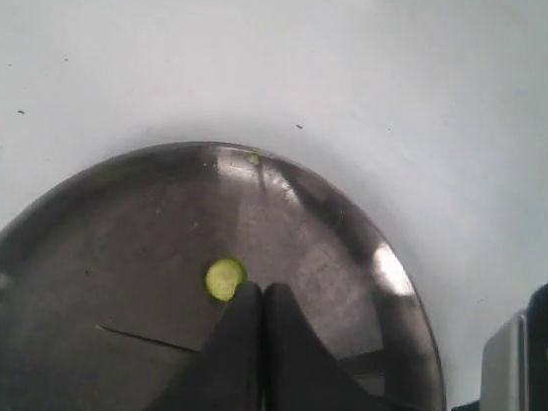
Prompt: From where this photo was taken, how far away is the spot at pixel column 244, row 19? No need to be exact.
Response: Roughly 34 cm.

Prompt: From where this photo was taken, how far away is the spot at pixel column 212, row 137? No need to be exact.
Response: Roughly 30 cm.

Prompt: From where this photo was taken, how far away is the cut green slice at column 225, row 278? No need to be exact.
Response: Roughly 26 cm.

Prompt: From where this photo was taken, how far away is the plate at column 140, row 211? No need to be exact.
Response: Roughly 26 cm.

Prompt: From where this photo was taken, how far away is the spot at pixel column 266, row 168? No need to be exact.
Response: Roughly 30 cm.

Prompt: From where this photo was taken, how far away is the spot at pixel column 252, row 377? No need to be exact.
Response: Roughly 8 cm.

